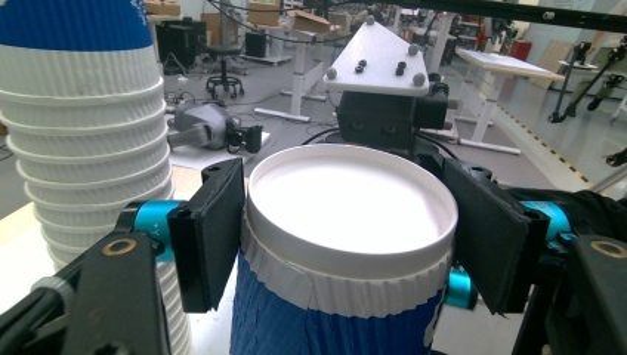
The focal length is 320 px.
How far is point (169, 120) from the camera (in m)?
2.229
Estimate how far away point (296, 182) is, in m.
0.098
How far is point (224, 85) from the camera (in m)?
3.067
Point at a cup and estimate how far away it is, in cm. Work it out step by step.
Pixel: (348, 244)
Endpoints: (242, 244), (449, 266)
Size in the image = sqrt((449 - 242)^2 + (266 - 244)^2) = 208 px
Physical size ≈ 5.4 cm
Depth = focal length * physical size / size in the image = 320 * 5.4 / 208 = 8.3 cm
